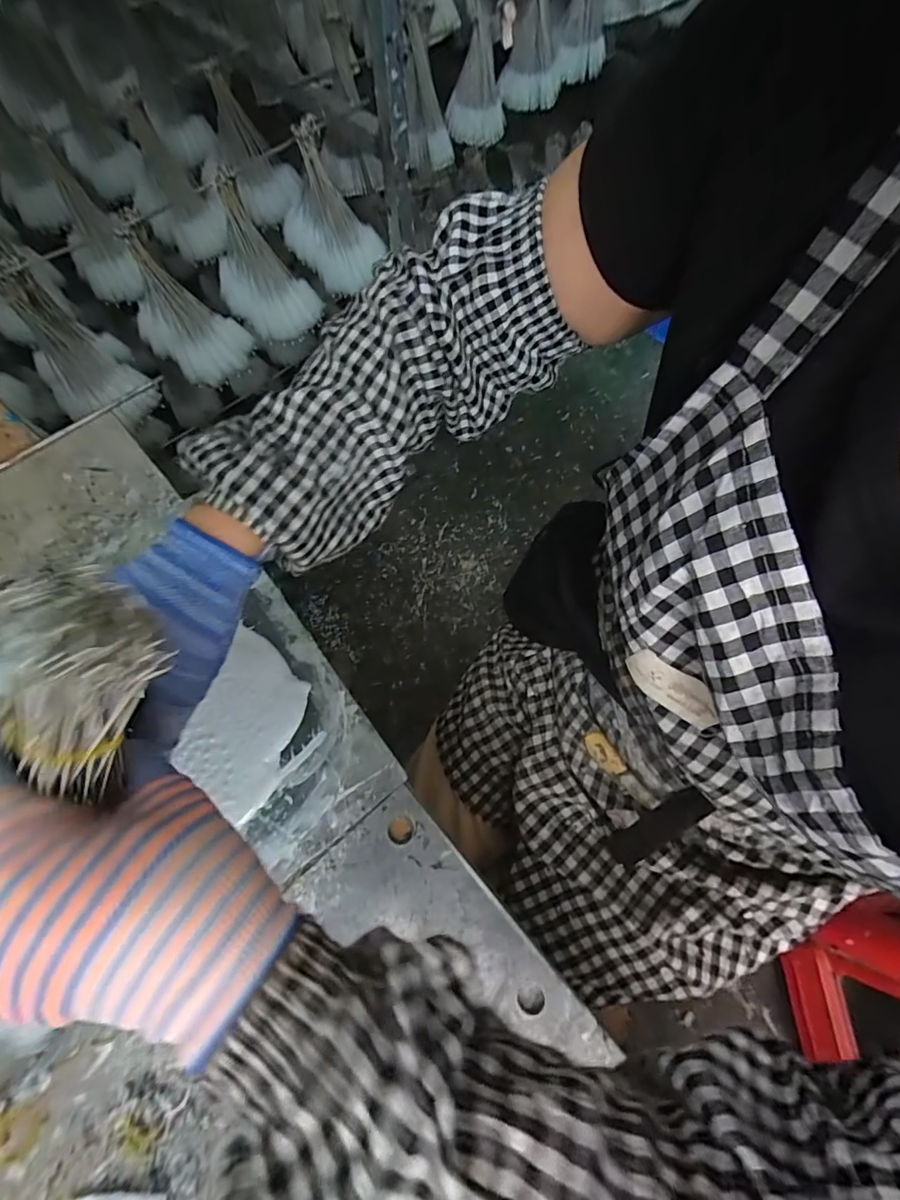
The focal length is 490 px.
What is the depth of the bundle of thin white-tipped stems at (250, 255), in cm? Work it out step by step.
Endpoints: (214, 180), (318, 324)
Physical span ≈ 26.8 cm
Span in the image = √((318 - 214)² + (324 - 180)²) = 178 px
Depth = focal length · physical span / span in the image = 490 · 26.8 / 178 = 73.8 cm
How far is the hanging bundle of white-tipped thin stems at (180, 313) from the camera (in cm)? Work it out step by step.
Endpoints: (117, 225), (254, 354)
Physical span ≈ 27.5 cm
Span in the image = √((254 - 117)² + (354 - 225)²) = 188 px
Depth = focal length · physical span / span in the image = 490 · 27.5 / 188 = 71.7 cm
